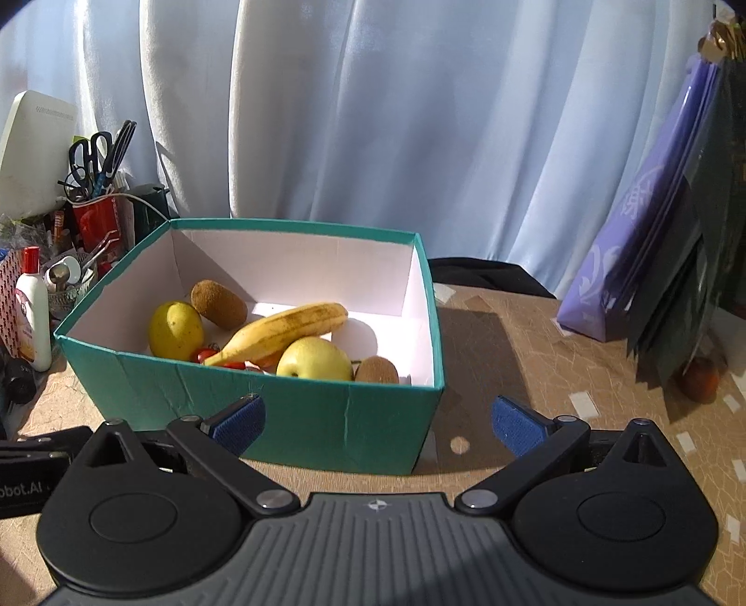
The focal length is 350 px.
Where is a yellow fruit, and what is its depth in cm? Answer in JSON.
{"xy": [175, 331], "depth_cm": 28.6}
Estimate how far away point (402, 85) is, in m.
0.41
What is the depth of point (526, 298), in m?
0.48
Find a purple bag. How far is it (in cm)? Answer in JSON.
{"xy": [586, 308], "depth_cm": 38.4}
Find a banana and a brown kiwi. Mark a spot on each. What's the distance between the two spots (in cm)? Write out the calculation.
Banana: at (268, 335), depth ≈ 27.5 cm
Brown kiwi: at (374, 369), depth ≈ 29.2 cm
Offset in the image plane ≈ 9.1 cm
Depth offset = 29.2 − 27.5 = 1.7 cm
Distance = √(offset in the image plane² + depth offset²) = √(9.1² + 1.7²) = 9.3 cm
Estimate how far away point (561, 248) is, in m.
0.55
